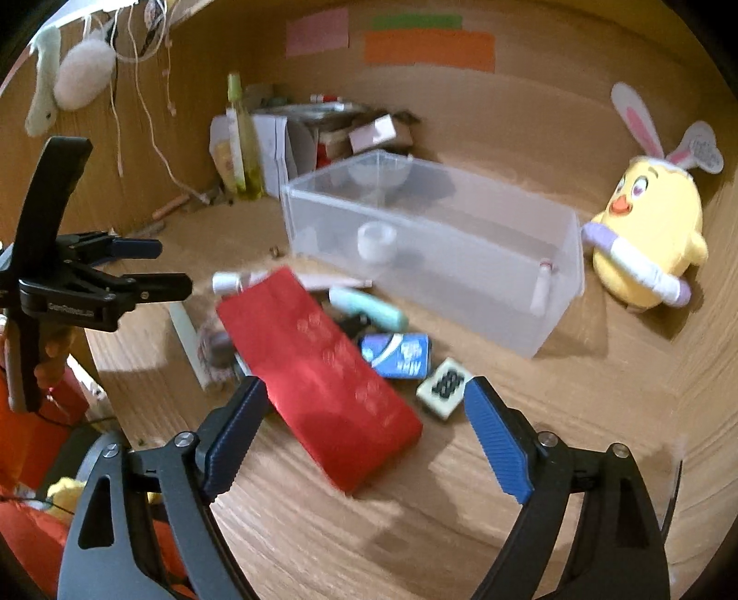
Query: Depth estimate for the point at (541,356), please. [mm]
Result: 193 mm.
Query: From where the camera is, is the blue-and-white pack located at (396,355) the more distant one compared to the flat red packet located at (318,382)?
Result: Yes
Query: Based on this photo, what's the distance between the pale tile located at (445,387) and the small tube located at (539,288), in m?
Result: 0.086 m
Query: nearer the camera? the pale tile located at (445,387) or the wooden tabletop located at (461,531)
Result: The nearer one is the wooden tabletop.
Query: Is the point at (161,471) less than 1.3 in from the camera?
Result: No
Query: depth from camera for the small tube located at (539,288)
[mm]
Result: It's roughly 154 mm from the lens.
